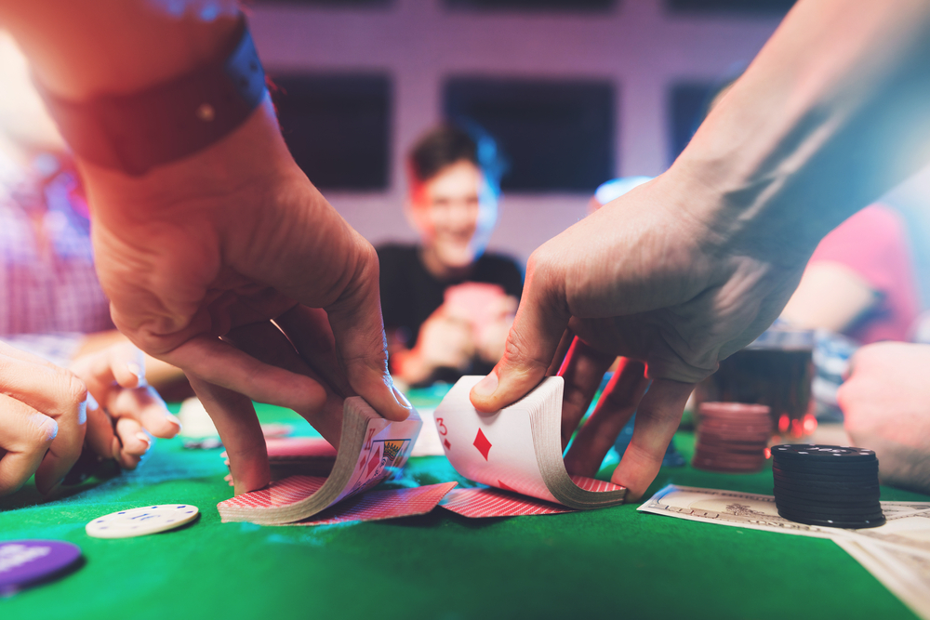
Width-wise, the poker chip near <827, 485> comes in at 40 mm.
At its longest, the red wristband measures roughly 59 mm.
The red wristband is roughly 22 mm across.
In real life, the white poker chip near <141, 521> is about 41 mm long.
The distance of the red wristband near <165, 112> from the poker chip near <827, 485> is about 252 mm.
